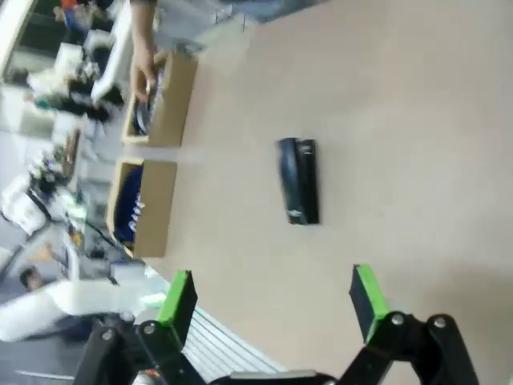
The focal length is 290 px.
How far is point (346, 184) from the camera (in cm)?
36.1
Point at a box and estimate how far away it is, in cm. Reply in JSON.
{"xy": [171, 103], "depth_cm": 64.5}
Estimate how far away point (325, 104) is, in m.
0.393
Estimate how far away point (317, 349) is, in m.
0.366
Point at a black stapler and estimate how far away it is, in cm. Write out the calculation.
Position in the image: (298, 162)
Endpoints: (296, 138), (300, 224)
Apparent size = √((300 − 296)² + (224 − 138)²) = 86 px
Physical size ≈ 11.2 cm
Distance from the camera = focal length × physical size ÷ apparent size = 290 × 11.2 ÷ 86 = 37.8 cm
